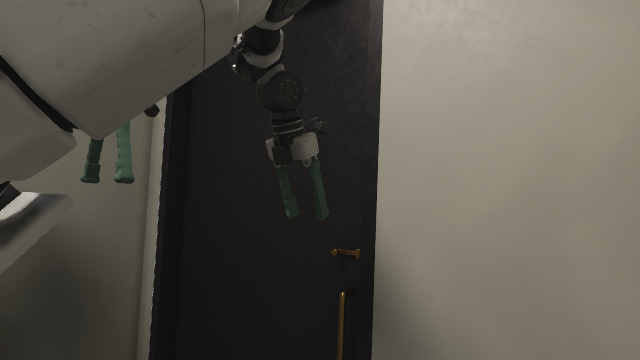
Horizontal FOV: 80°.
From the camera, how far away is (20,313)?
1.16 meters

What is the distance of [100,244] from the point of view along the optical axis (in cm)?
135.2

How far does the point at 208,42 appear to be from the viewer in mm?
349

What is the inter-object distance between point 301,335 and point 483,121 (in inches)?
30.10

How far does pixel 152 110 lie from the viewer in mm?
823

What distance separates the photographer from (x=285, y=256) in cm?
116.6

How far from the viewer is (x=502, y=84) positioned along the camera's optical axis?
0.76m

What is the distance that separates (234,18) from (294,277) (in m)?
0.91

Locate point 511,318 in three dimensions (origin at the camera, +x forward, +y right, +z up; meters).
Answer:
(0.724, 0.363, -0.263)

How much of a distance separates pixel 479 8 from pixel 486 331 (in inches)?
25.98

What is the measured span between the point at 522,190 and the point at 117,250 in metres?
1.34

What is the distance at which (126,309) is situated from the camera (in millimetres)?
1427

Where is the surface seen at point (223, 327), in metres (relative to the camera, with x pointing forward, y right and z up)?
(1.304, -0.330, -0.504)

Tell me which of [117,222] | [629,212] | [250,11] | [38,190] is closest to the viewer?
[250,11]

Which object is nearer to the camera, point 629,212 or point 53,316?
point 629,212

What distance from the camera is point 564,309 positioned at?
0.68m

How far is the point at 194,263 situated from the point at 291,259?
0.47 m

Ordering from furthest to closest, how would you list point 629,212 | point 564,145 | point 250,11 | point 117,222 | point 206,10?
point 117,222 → point 564,145 → point 629,212 → point 250,11 → point 206,10

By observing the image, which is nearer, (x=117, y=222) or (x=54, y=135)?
(x=54, y=135)

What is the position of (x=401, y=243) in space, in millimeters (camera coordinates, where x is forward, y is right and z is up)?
(865, 185, -144)

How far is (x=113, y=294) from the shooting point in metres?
1.39

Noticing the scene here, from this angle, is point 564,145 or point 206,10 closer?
point 206,10

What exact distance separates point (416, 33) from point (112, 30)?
0.76 metres
